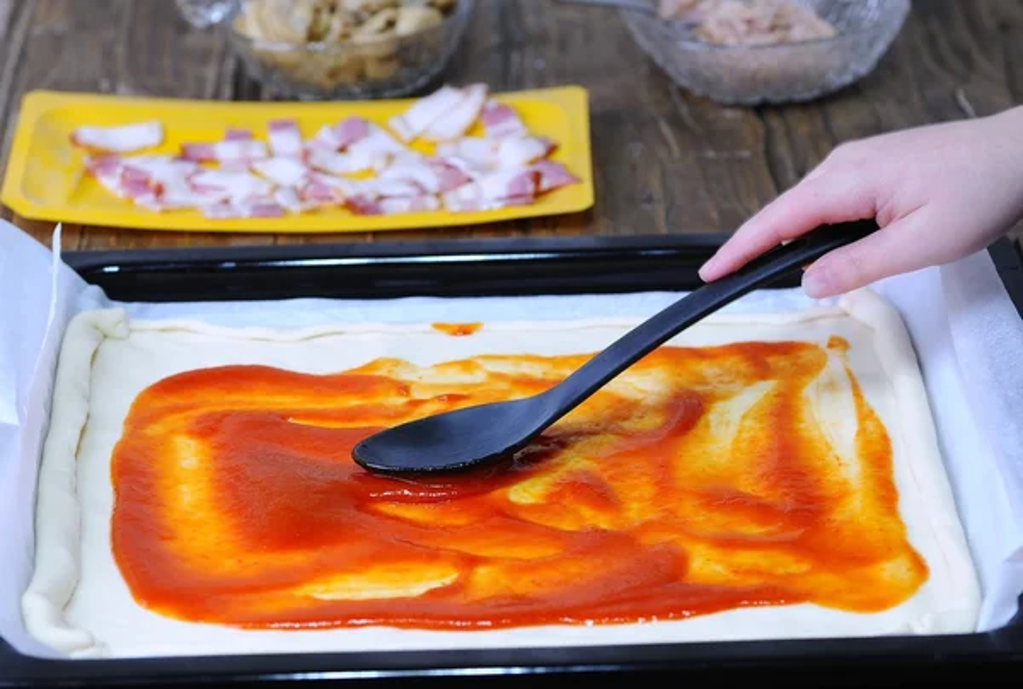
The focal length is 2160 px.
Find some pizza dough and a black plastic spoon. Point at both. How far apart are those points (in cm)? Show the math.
Pizza dough: pixel (159, 352), depth ≈ 96.3 cm
Black plastic spoon: pixel (551, 405), depth ≈ 89.2 cm
Difference in the image plane ≈ 17.5 cm
Depth difference = 96.3 - 89.2 = 7.1 cm
Total distance = √(difference in the image plane² + depth difference²) = √(17.5² + 7.1²) = 18.9 cm
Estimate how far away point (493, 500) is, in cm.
87.9
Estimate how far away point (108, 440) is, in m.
0.91
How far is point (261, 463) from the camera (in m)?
0.90
